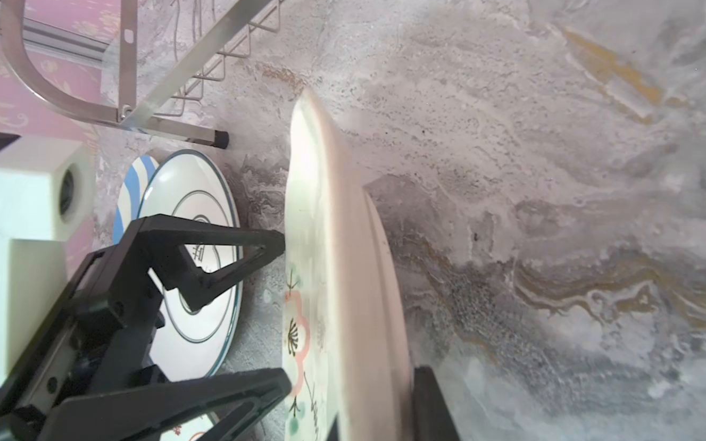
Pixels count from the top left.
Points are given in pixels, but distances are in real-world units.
<question>Give me the direct distance from point 536,300 to point 216,142.</question>
<answer>30.2 cm</answer>
<question>Ranking point 246,129 and point 373,106 by distance from the camera, which comes out farther?</question>
<answer>point 246,129</answer>
<question>Checking: how far is point 115,394 from my camera right now?</question>
<answer>14.6 cm</answer>
<question>does point 255,113 exceed 70 cm in distance from the camera
(yes/no)</question>
<answer>no</answer>
